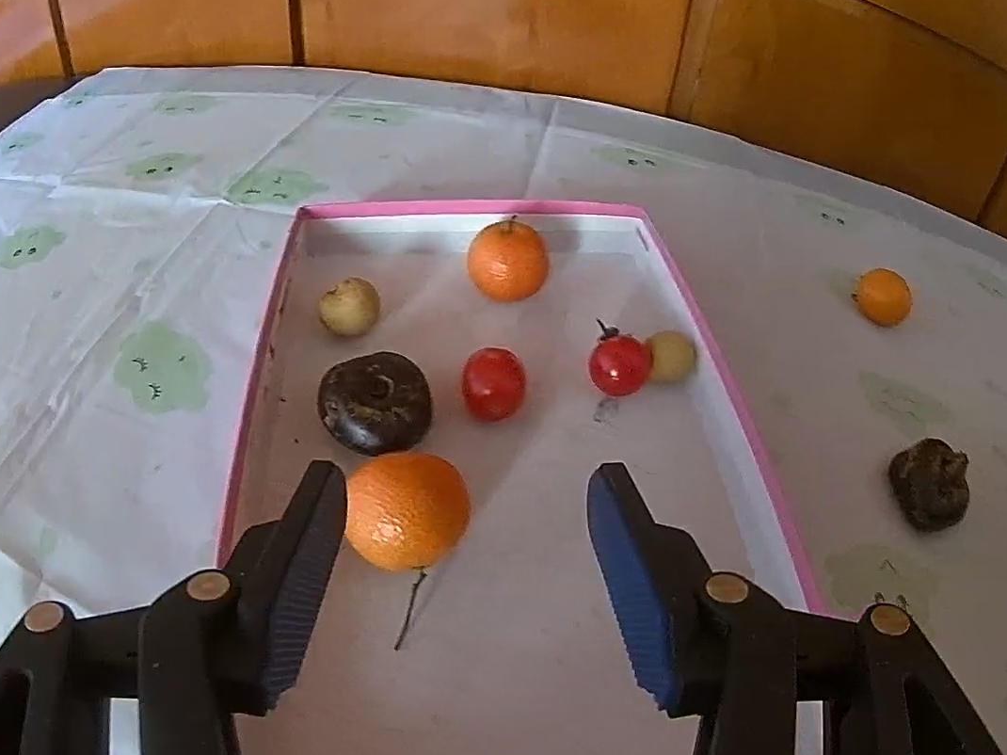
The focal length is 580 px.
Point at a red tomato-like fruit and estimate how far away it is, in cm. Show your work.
Position in the image: (492, 372)
Edges: (494, 347), (494, 421)
Apparent size = 421 − 347 = 74 px
Real size ≈ 2.9 cm
Depth = focal length × real size ÷ apparent size = 580 × 2.9 ÷ 74 = 22.7 cm
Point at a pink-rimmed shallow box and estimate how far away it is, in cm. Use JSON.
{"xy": [497, 750], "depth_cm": 14.1}
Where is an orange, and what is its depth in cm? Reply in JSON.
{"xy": [408, 499], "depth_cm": 16.4}
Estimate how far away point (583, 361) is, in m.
0.257
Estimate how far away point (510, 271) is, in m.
0.262
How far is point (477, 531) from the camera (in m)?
0.197
